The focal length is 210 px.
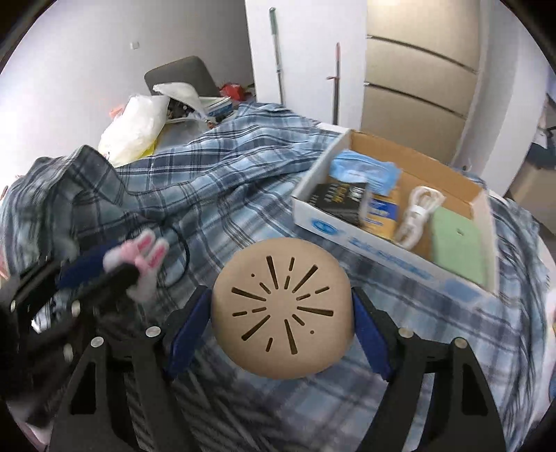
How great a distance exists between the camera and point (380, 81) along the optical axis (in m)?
0.712

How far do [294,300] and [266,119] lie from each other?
356 mm

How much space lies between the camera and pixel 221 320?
4.12 inches

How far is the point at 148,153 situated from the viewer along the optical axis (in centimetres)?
28.2

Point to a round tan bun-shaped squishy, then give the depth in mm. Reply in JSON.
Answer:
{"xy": [283, 309], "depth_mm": 104}

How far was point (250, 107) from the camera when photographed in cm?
38.7

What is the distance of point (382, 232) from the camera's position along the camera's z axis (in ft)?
0.654

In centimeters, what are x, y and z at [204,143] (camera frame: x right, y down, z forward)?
(-11.5, -14.1, 30.4)

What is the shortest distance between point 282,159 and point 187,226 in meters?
0.168

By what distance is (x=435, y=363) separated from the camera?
5.3cm

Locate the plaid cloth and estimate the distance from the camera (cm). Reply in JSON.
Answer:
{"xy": [222, 180], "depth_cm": 25.7}

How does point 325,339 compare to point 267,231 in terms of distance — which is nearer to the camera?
point 325,339

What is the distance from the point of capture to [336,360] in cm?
9.2

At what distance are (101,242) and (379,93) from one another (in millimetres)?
1101

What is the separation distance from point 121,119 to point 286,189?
0.323m

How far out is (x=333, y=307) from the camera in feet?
0.329

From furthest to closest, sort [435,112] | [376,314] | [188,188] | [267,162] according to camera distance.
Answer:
[435,112]
[267,162]
[188,188]
[376,314]

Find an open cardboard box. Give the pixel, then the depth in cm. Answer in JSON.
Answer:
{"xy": [347, 232], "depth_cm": 19.1}

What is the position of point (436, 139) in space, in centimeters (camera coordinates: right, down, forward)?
(77.8, -45.2, 75.5)

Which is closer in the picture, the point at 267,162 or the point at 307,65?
the point at 267,162
